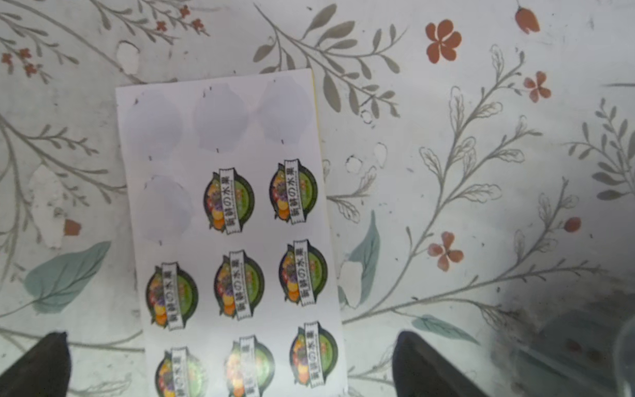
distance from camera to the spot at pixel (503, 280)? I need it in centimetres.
16.3 centimeters.

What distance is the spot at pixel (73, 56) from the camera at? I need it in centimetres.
10.4 centimeters.

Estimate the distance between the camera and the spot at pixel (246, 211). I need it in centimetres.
12.8 centimeters.

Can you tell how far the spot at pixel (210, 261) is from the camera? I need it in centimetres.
12.6 centimeters.

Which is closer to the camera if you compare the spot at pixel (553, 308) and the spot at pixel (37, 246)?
The spot at pixel (37, 246).

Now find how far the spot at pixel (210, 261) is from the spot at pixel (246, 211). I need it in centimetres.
2.1 centimeters.

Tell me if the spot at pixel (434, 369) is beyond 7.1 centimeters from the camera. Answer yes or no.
Yes.

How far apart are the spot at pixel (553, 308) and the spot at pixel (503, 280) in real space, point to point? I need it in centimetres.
2.4 centimeters.

